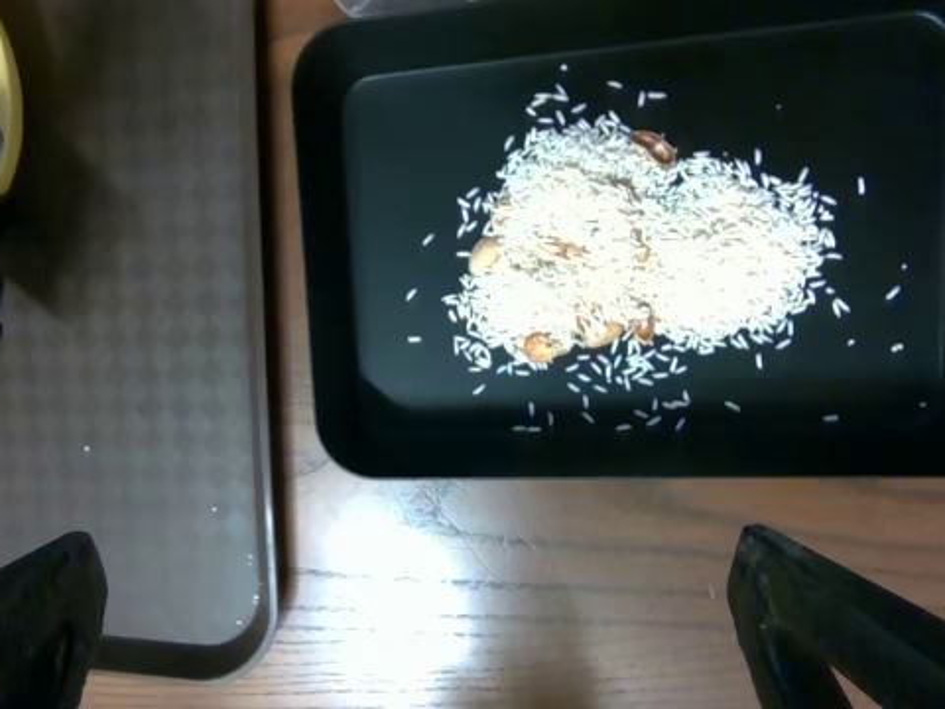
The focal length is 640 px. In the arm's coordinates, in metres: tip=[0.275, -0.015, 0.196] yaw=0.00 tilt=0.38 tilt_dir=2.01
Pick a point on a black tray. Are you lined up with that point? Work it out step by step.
Black tray: pixel (823, 81)
Spot straight below the gripper: (480, 391)
Error right in the picture ≈ 0.136 m
Error up in the picture ≈ 0.131 m
Picture right, in the arm's axes = (cos(yaw), sin(yaw)) = (cos(0.00), sin(0.00)) = (1.000, 0.000)
Picture up, in the arm's axes = (-sin(yaw), cos(yaw)) = (0.000, 1.000)
Move = error right × picture right + error up × picture up = 0.136 × (1.000, 0.000) + 0.131 × (0.000, 1.000) = (0.136, 0.131) m
Target = tip + move = (0.275, -0.015) + (0.136, 0.131) = (0.411, 0.116) m
Distance to move = √(0.136² + 0.131²) = 0.189 m
Lined up (within 0.02 m)? 0.189 ≥ 0.02, so no
